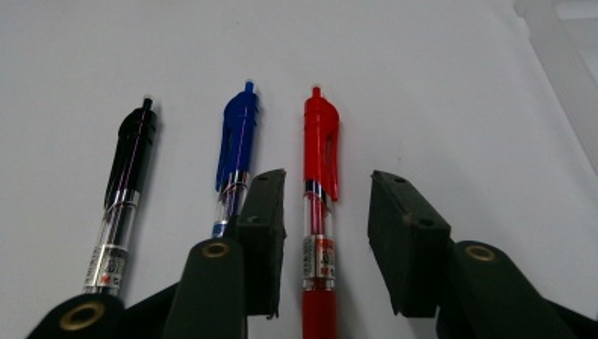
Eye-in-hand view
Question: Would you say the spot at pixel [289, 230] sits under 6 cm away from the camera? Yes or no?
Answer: no

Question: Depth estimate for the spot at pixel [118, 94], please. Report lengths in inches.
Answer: 6.9

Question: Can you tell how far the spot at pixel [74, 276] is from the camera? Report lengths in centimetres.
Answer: 12.8

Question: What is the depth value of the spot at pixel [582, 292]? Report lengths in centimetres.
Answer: 11.7

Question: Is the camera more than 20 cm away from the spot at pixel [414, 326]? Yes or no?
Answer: no

